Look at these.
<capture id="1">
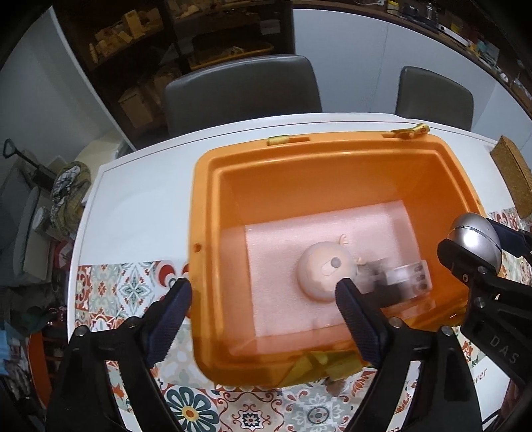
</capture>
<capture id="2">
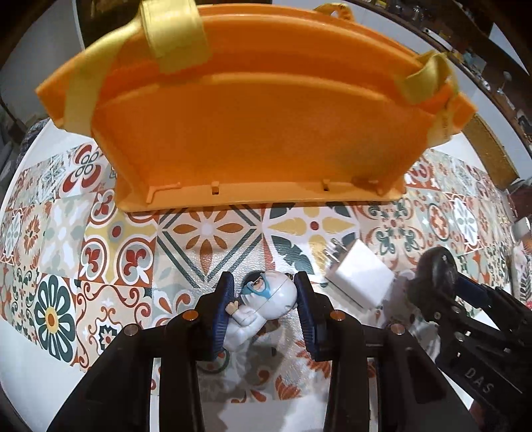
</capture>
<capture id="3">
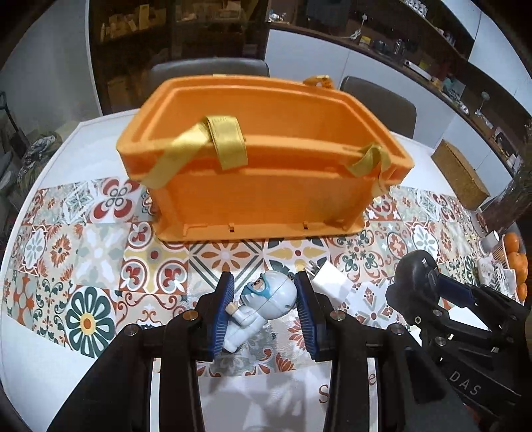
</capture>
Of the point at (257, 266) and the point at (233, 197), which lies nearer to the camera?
the point at (233, 197)
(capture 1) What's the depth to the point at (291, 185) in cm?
21.8cm
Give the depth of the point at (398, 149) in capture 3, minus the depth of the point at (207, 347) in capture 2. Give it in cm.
12.4cm
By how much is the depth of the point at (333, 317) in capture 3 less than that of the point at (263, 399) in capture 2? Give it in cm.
3.5cm
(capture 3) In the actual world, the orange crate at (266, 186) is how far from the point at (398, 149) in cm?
16.2cm
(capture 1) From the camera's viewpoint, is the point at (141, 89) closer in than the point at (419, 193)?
no
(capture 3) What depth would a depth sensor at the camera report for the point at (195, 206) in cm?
20.5cm
